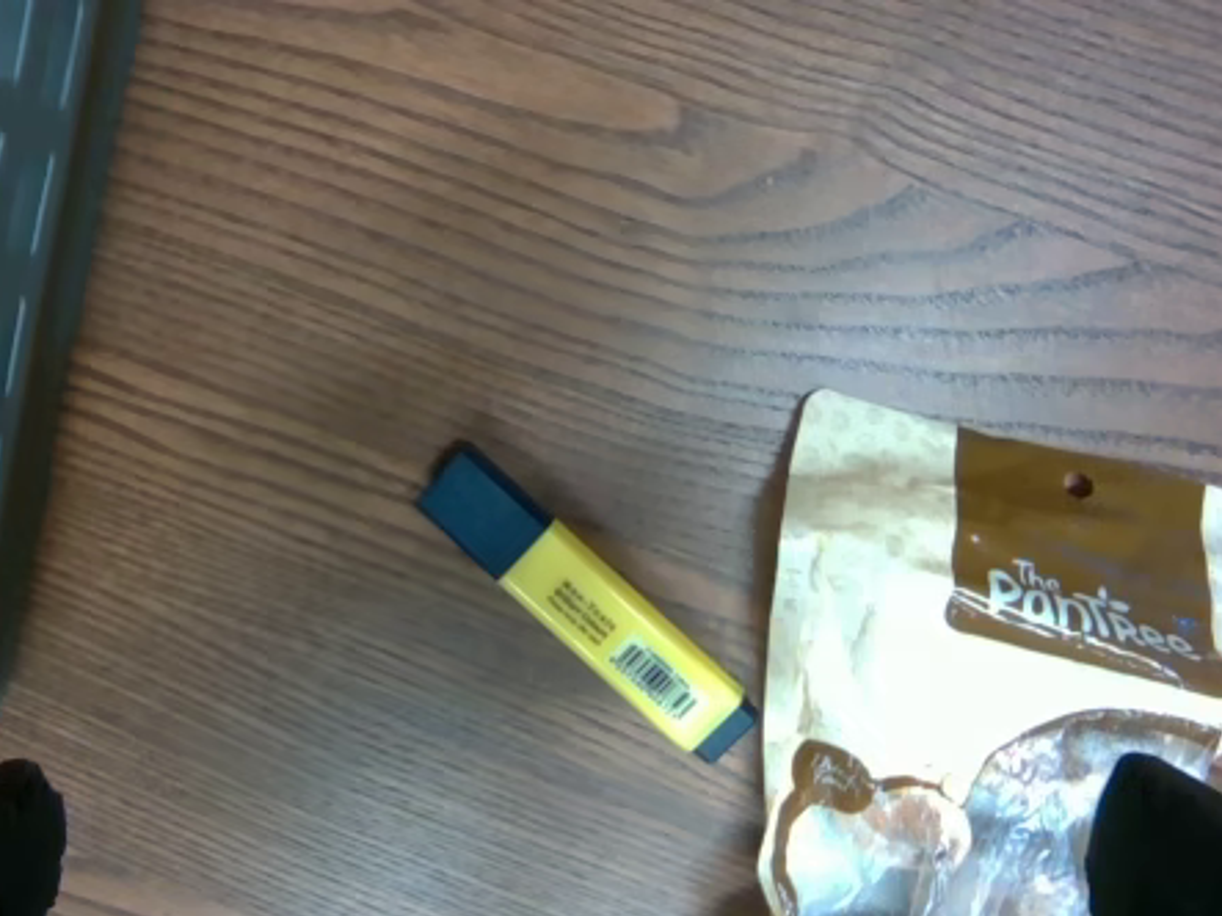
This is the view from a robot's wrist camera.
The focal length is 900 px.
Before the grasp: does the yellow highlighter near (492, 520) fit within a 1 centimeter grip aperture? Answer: No
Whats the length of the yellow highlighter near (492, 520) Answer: 11 centimeters
